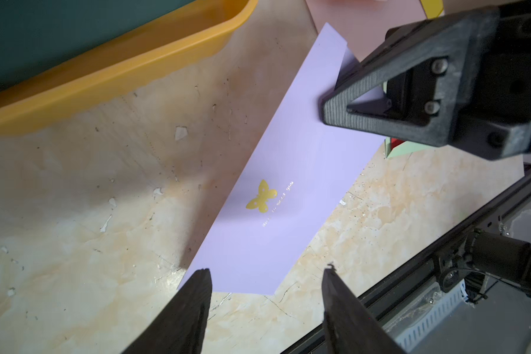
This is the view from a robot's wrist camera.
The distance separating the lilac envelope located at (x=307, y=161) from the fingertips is 8.6 cm.
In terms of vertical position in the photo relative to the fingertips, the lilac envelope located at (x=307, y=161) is further up.
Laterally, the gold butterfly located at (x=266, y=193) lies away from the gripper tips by 0.4 cm right.
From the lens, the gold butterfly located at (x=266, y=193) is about 15.2 cm away.
